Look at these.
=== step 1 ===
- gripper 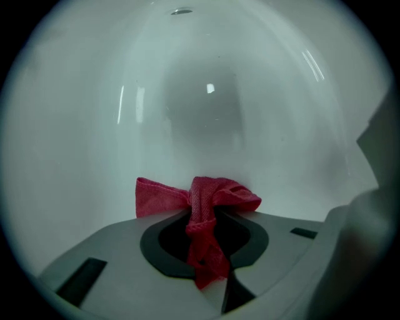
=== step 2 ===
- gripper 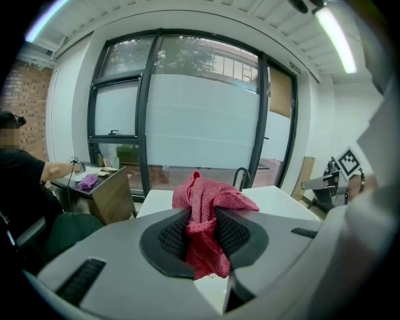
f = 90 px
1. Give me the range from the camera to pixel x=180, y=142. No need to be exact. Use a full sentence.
From the viewpoint of this photo, pixel x=180, y=142 is 121 cm away.
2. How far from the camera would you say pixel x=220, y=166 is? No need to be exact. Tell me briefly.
The depth at pixel x=220, y=166 is 138 cm.
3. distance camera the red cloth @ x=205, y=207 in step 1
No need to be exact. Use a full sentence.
Relative to the camera, the red cloth @ x=205, y=207 in step 1 sits at a depth of 9 cm.
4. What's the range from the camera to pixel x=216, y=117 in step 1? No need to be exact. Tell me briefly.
The depth of pixel x=216, y=117 in step 1 is 11 cm.
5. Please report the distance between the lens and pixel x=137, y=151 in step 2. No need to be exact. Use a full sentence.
The distance between the lens and pixel x=137, y=151 in step 2 is 117 cm.
